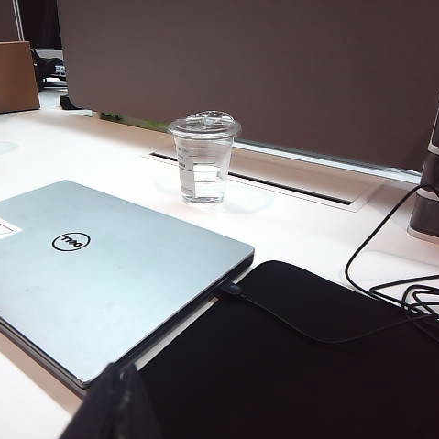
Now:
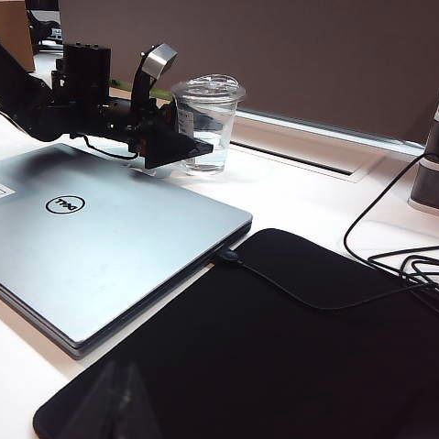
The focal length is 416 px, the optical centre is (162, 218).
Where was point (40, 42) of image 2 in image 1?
[45, 79]
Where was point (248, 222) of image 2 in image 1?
[250, 255]
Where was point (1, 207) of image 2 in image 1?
[9, 246]
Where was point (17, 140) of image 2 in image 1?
[24, 177]
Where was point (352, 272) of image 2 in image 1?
[353, 304]
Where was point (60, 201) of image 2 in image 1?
[66, 238]
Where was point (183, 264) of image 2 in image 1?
[188, 300]
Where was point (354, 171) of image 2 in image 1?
[353, 201]
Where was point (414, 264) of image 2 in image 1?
[416, 294]
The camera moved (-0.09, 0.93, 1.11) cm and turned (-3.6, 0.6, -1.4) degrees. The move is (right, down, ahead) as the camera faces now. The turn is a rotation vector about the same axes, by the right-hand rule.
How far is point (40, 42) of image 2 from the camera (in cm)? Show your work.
In image 1: (45, 79)
Lens distortion: small
With the camera's turn undone = (45, 79) rotated by (3.6, -0.6, 1.4) degrees = (41, 46)
Parallax in y = 46 - 42 = 4 px, too small to triangulate
Depth ≈ 151.9 cm
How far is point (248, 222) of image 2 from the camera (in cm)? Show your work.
In image 1: (250, 255)
Lens distortion: small
With the camera's turn undone = (250, 255) rotated by (3.6, -0.6, 1.4) degrees = (245, 231)
Parallax in y = 231 - 222 = 9 px, too small to triangulate
Depth ≈ 40.8 cm
